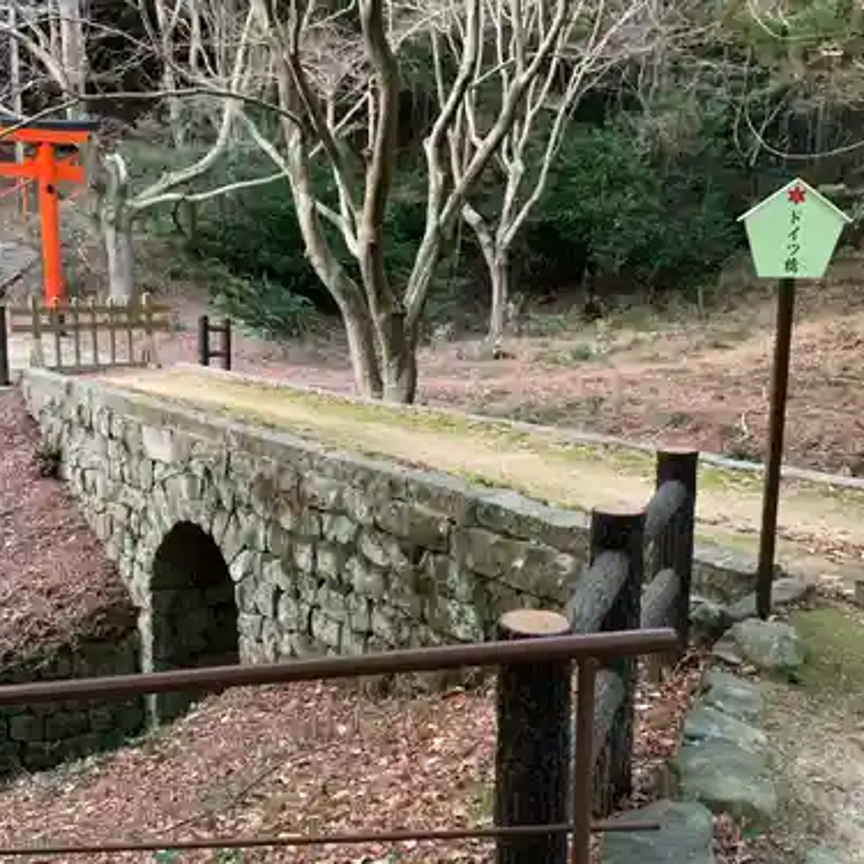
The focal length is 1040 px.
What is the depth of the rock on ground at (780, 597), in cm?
429.3
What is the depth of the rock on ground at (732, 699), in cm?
351.0
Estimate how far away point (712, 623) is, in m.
4.10
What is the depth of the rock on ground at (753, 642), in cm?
382.0
